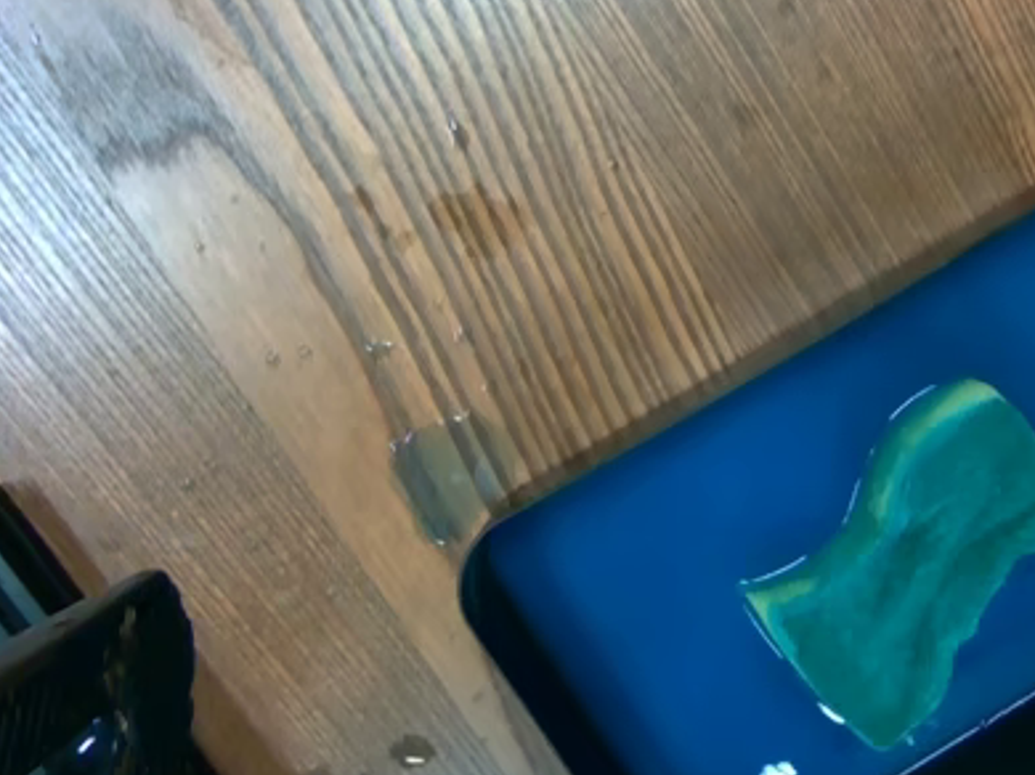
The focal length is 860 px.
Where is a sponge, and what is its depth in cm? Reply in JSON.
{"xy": [969, 505], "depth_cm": 28.1}
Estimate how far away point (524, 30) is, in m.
0.28
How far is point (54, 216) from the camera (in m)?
0.27
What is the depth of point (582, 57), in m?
0.28
